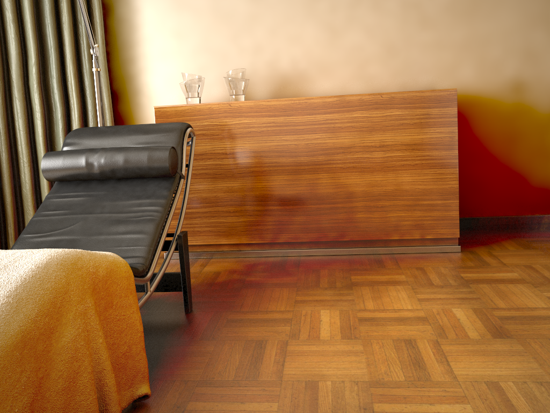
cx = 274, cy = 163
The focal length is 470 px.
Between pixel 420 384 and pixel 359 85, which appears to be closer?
pixel 420 384

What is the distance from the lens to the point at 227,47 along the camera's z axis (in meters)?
3.06

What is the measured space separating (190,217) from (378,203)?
107cm

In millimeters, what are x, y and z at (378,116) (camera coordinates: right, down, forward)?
(563, -254, 2583)

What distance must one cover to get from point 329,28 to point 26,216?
2147mm

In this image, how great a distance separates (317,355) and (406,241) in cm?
126

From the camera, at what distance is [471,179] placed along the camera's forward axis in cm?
300

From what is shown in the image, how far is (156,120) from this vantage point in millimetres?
2709

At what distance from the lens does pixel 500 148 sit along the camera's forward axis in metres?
2.96

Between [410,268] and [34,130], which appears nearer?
[410,268]

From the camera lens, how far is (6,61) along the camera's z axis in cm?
269

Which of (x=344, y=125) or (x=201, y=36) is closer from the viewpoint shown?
(x=344, y=125)

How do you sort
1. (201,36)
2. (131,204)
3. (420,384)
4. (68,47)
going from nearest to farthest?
(420,384) → (131,204) → (68,47) → (201,36)

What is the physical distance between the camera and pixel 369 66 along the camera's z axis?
9.80ft

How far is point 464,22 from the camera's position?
9.53 feet

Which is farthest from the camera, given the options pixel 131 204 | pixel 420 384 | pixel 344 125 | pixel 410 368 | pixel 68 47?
pixel 68 47

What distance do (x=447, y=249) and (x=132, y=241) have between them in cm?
174

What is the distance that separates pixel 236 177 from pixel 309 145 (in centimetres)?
45

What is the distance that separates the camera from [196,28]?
10.1 feet

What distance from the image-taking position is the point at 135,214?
186cm

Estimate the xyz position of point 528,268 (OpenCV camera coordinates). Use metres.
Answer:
(1.23, 0.51, 2.31)

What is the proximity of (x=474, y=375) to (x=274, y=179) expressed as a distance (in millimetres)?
1495

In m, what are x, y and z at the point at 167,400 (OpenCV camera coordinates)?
(-0.31, 0.69, 1.37)
